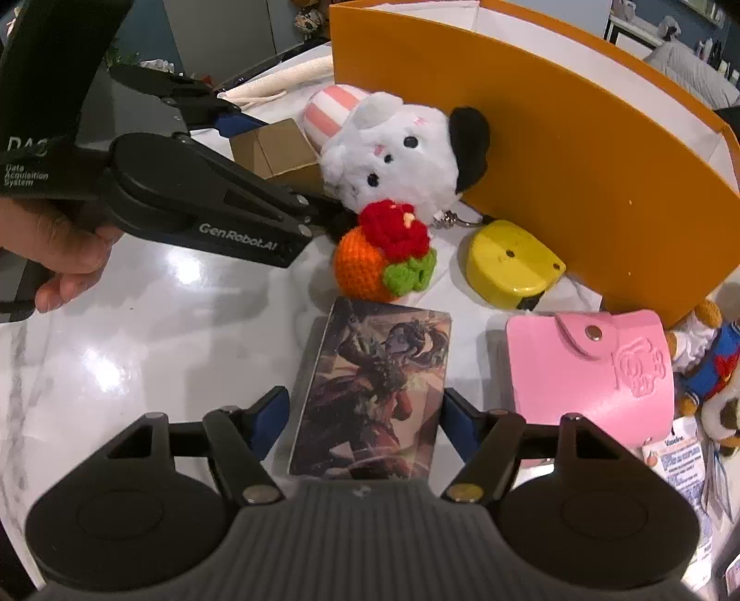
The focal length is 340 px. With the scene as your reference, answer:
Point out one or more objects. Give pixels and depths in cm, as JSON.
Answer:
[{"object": "illustrated card tin", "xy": [374, 388], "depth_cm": 12.8}, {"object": "pink wallet", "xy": [596, 365], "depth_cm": 14.3}]

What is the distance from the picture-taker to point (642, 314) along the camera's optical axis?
0.149m

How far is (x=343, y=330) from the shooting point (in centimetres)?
14.8

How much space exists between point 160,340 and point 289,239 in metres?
0.120

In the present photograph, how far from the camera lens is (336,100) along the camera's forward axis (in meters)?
0.176

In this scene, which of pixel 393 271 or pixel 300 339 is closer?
pixel 393 271

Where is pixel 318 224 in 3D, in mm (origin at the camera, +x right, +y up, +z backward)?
(-25, 48, -186)

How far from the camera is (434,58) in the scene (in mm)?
156

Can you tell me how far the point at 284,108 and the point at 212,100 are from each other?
174 millimetres

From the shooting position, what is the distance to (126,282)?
21.2 cm

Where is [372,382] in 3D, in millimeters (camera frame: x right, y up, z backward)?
(3, -27, -130)

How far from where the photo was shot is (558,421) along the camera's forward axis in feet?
0.440

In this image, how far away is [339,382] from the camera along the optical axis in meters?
0.131

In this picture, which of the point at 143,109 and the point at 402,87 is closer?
the point at 143,109

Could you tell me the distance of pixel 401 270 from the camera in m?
0.155

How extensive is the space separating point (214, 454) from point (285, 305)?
0.425 feet

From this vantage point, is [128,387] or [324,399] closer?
[324,399]

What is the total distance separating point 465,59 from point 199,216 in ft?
0.509
